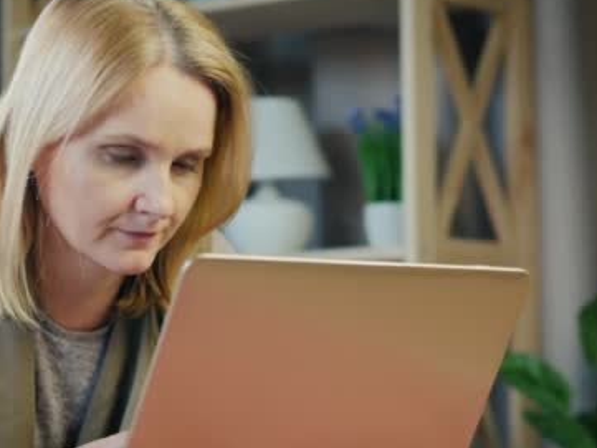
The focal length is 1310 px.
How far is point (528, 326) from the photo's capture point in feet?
7.61

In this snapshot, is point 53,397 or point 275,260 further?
point 53,397

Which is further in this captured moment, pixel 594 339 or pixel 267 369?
pixel 594 339

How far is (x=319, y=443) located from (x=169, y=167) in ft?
1.14

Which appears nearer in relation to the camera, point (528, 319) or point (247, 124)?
point (247, 124)

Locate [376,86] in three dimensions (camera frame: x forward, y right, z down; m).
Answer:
(2.61, 0.15, -0.27)

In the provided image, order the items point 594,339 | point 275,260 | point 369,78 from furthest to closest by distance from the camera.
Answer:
point 369,78 → point 594,339 → point 275,260

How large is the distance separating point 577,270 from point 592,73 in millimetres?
350

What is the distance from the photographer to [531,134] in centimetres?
237

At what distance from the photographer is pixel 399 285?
95 centimetres

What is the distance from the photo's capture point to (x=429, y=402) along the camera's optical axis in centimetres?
103

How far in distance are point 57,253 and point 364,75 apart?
1.39 m

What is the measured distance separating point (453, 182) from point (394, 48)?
0.43 metres

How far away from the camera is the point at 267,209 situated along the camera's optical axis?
2403 millimetres

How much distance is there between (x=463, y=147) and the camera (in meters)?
2.32

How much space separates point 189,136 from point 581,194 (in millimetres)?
1239

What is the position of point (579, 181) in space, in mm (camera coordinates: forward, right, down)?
(2315, 489, -75)

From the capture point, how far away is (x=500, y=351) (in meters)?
1.06

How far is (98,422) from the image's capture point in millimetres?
1370

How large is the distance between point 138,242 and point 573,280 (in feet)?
4.11

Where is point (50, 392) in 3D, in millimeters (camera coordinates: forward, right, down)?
(1354, -258, 176)

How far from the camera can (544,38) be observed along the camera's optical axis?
237 centimetres

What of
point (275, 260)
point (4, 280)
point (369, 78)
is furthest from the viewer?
point (369, 78)
